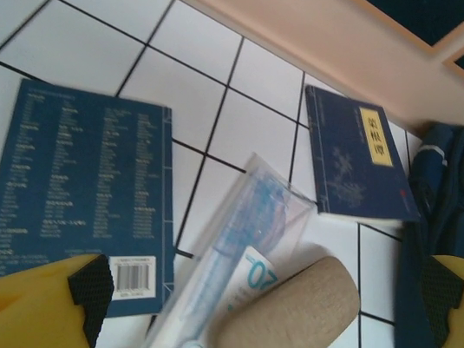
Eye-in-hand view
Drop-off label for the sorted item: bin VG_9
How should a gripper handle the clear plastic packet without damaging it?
Pinch it gently, without crushing it
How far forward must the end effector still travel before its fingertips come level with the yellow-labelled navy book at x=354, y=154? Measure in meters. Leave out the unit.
0.323
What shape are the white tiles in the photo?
Square
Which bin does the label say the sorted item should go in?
Bin VG_9
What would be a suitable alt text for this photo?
Two dark blue books, a clear plastic packet and a tan rounded object lie on white tiles between a gripper's fingers.
